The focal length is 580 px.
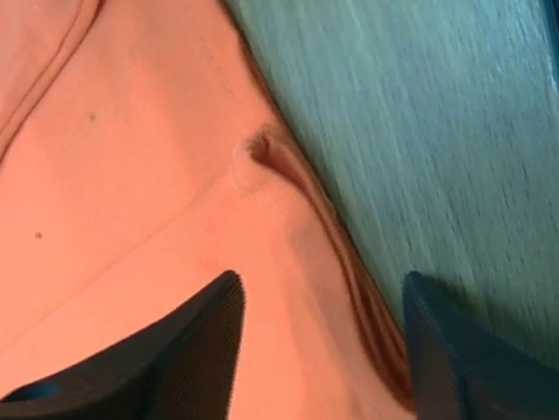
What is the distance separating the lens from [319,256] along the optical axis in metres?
0.164

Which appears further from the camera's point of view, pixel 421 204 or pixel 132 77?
pixel 132 77

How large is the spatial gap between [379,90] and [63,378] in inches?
3.94

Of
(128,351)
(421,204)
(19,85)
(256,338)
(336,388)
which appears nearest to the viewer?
(128,351)

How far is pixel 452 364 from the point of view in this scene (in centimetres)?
9.4

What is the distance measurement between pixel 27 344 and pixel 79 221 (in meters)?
0.099

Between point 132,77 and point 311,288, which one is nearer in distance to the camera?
point 311,288

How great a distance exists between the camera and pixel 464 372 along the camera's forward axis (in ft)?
0.282

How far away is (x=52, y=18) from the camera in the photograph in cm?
23.1

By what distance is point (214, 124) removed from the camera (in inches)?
7.50

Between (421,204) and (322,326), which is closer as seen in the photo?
(421,204)

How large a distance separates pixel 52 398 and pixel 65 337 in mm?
228

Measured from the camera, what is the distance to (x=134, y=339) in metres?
0.103

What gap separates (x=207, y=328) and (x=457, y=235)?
64 millimetres

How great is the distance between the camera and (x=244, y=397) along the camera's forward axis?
20.3 centimetres

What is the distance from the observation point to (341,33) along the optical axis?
0.500 ft

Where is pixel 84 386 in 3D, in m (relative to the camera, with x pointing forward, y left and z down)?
(0.081, 0.026, 0.024)

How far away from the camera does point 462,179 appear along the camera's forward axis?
136 millimetres

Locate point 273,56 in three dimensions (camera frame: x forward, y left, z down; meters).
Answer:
(0.170, 0.001, -0.045)

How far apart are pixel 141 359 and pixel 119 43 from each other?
15.5 cm

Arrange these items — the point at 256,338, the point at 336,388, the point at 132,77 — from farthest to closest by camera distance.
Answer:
1. the point at 132,77
2. the point at 256,338
3. the point at 336,388

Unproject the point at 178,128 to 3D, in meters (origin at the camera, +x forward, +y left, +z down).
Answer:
(0.204, 0.034, -0.028)

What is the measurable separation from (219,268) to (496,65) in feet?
0.378
